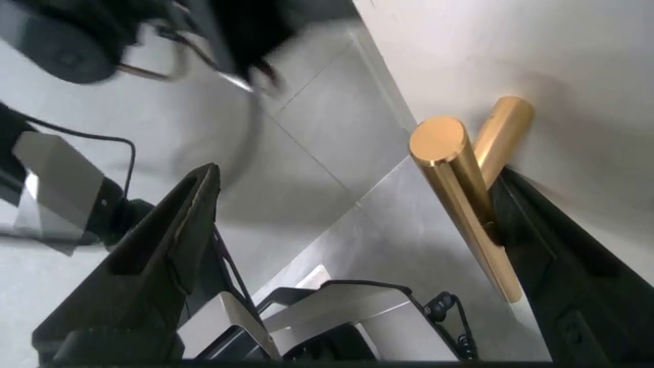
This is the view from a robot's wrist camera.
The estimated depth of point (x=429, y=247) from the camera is 79.7 centimeters.
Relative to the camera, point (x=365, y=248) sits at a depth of 89.3 centimeters.
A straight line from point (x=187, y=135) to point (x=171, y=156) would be 5.6 centimeters long.
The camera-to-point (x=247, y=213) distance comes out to 80.1 centimeters.
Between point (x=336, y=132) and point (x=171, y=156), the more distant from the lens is point (x=336, y=132).
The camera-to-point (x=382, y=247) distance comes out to 86.5 centimeters.
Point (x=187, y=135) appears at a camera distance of 60.8 centimeters.
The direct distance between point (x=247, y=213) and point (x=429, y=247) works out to 44.1 centimeters.
